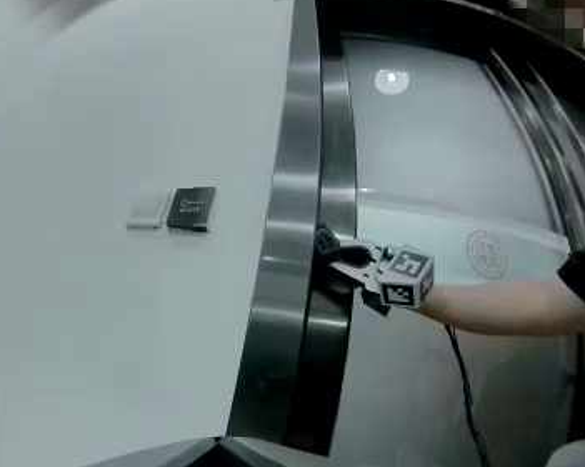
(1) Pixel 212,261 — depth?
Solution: 15.7 inches
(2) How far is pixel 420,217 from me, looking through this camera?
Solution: 24.9 inches
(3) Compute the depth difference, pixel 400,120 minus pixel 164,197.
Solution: 12.9 inches
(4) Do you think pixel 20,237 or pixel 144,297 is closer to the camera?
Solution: Pixel 144,297
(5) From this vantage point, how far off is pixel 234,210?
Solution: 17.5 inches
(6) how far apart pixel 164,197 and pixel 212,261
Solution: 7.2 inches
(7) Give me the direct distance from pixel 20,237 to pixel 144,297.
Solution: 20.9 inches
